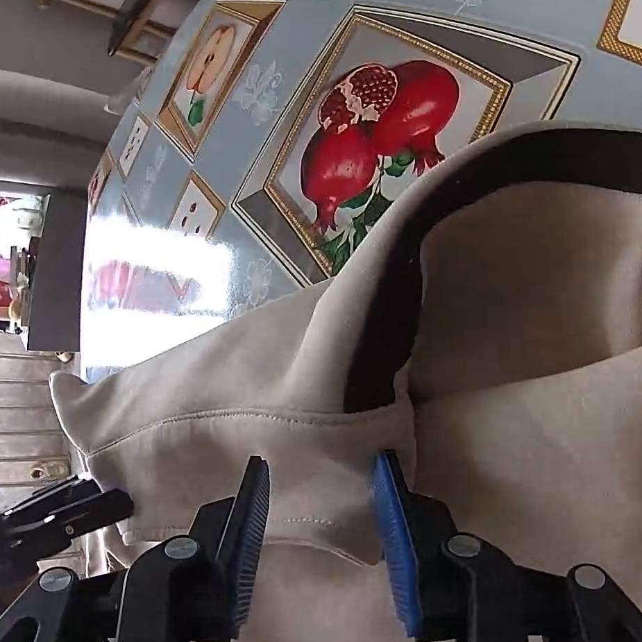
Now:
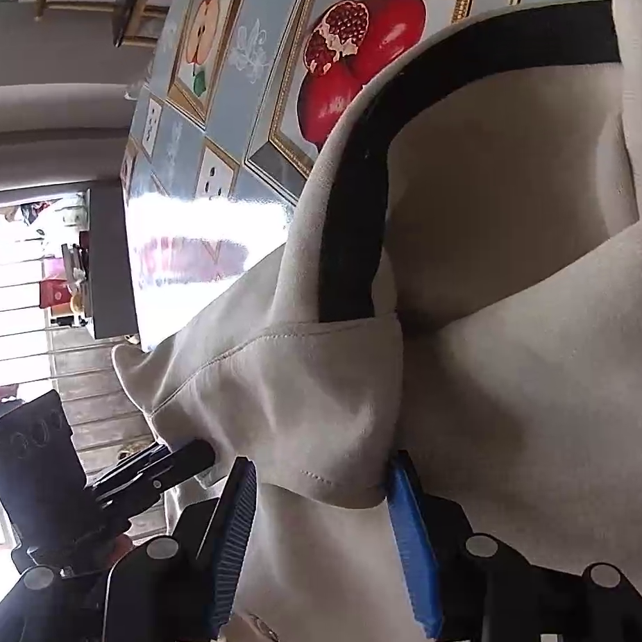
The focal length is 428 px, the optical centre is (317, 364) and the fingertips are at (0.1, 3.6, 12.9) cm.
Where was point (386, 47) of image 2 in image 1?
[410, 121]
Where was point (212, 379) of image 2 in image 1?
[180, 436]
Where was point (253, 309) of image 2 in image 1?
[242, 372]
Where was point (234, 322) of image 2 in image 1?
[214, 380]
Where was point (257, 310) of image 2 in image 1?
[249, 376]
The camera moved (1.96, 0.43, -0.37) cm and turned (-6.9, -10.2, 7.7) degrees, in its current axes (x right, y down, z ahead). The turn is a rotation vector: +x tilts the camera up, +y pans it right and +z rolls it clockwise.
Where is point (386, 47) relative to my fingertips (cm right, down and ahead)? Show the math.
Match in image 1: (410, 121)
Lens distortion: too large to triangulate
Depth by eye ≈ 12.6 cm
Right of the camera ≈ 2.6 cm
Down from the camera ≈ -11.9 cm
From the fingertips = (right, down, depth) − fingertips = (2.6, -11.9, 12.6) − (0.1, 3.6, 12.9) = (2.5, -15.5, -0.3) cm
Would the fingertips close on that exact spot? no
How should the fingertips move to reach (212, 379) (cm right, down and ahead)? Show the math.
Match in image 1: (180, 436)
Lens distortion: too large to triangulate
Depth by eye ≈ 18.6 cm
Right of the camera = (x − centre x) × depth / focal length = (212 − 317) × 18.6 / 428 = -4.6 cm
Down from the camera = (y − centre y) × depth / focal length = (379 − 364) × 18.6 / 428 = 0.7 cm
From the fingertips = (right, down, depth) − fingertips = (-4.6, 0.7, 18.6) − (0.1, 3.6, 12.9) = (-4.7, -2.9, 5.7) cm
Would the fingertips close on that exact spot? no
